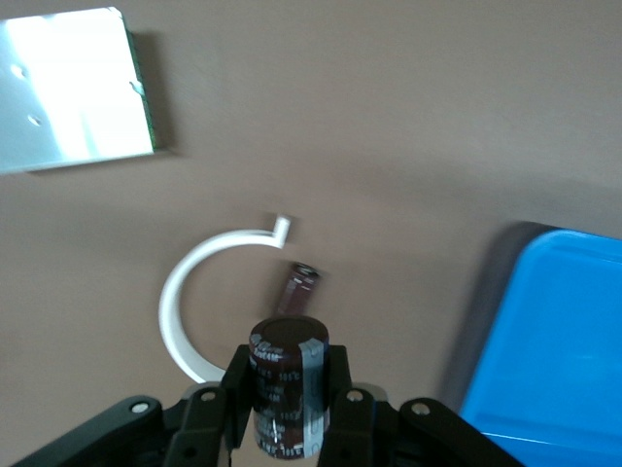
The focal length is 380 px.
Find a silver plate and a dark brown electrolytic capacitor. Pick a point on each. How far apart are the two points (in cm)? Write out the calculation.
Silver plate: pixel (72, 96), depth ≈ 27.1 cm
Dark brown electrolytic capacitor: pixel (288, 344), depth ≈ 13.5 cm
Difference in the image plane ≈ 21.7 cm
Depth difference = 27.1 - 13.5 = 13.6 cm
Straight-line distance = √(difference in the image plane² + depth difference²) = √(21.7² + 13.6²) = 25.6 cm
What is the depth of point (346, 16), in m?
0.299
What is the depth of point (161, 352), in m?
0.371
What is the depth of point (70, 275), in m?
0.346
